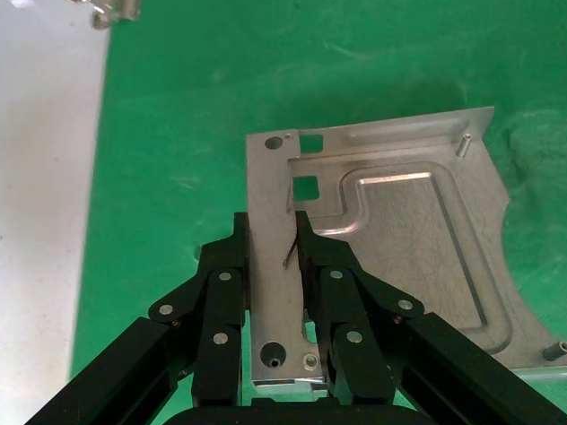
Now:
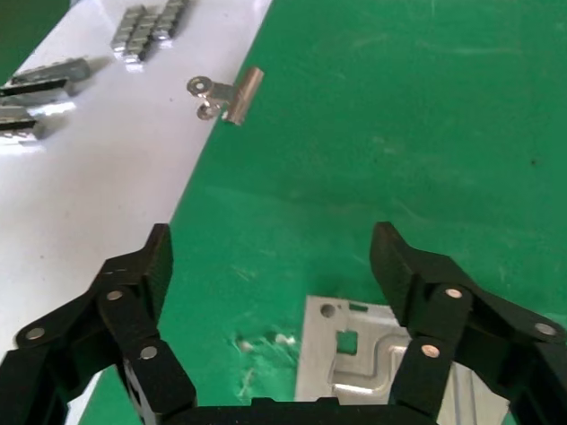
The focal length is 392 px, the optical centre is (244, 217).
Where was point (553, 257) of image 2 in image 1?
[517, 49]
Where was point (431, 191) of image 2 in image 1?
[366, 19]
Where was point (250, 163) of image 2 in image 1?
[160, 58]
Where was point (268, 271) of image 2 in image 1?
[210, 169]
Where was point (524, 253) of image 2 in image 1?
[484, 55]
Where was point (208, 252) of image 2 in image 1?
[142, 171]
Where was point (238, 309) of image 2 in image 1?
[189, 221]
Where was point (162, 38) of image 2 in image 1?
out of view
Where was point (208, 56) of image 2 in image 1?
out of view
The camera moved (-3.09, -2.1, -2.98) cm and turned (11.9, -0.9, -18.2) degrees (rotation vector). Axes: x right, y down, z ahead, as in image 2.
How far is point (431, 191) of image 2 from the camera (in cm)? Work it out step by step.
Same point in image 1: (366, 19)
Lens distortion: small
Corrected for the turn = (366, 19) rotated by (-11.9, 0.9, 18.2) degrees = (404, 155)
Parallax in y = 155 - 191 = -36 px
Pixels from centre = 155 - 217 = -62 px
Depth = (focal length * move down - pixels from centre * move ahead) / parallax = (392 * (-2.1) - (-62) * (-2.98)) / (-36) = (-823.2 - 184.76) / (-36) = -1007.96 / (-36) = 28.0 cm
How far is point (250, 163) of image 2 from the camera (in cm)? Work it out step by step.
Same point in image 1: (160, 58)
Lens distortion: small
Corrected for the turn = (160, 58) rotated by (-11.9, 0.9, 18.2) degrees = (209, 130)
Parallax in x = 209 - 250 = -41 px
Pixels from centre = 209 - 244 = -35 px
Depth = (focal length * move right - pixels from centre * move ahead) / parallax = (392 * (-3.09) - (-35) * (-2.98)) / (-41) = (-1211.28 - 104.3) / (-41) = -1315.58 / (-41) = 32.1 cm
